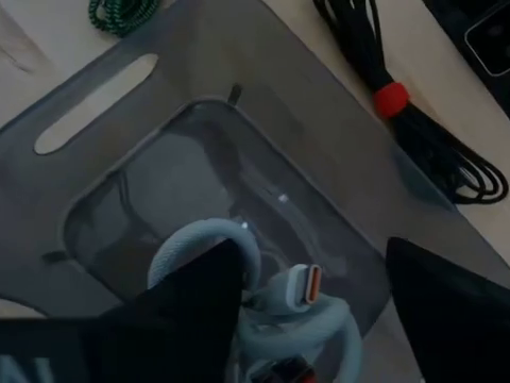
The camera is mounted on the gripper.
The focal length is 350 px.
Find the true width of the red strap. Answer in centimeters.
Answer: 2.2cm.
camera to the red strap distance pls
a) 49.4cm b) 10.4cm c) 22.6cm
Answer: c
